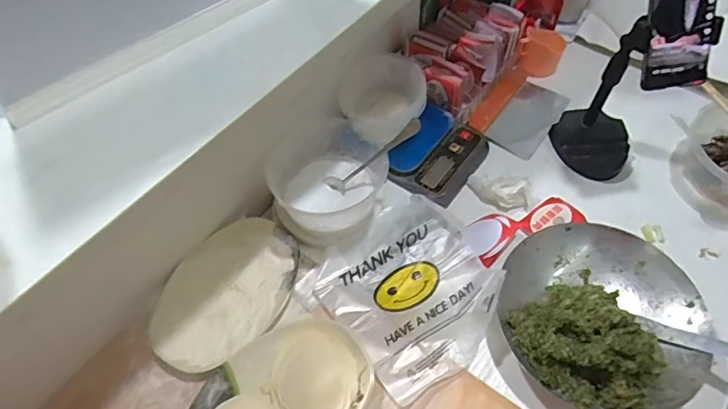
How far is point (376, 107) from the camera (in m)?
0.634
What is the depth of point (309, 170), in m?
0.583
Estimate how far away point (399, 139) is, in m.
0.592
